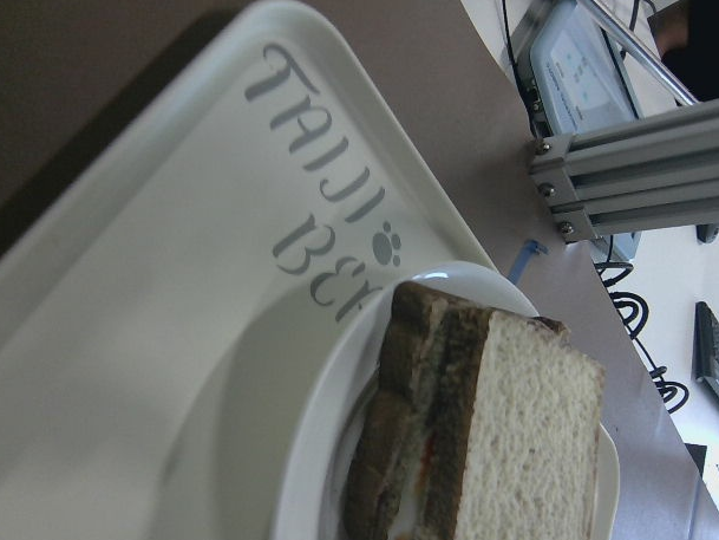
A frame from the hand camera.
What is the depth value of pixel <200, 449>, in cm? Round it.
17 cm
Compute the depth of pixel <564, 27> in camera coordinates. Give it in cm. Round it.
65 cm
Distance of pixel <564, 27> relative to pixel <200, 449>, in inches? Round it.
26 in
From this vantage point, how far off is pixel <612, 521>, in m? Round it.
0.36 m
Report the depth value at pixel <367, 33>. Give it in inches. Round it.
10 in
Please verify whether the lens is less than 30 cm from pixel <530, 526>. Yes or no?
Yes
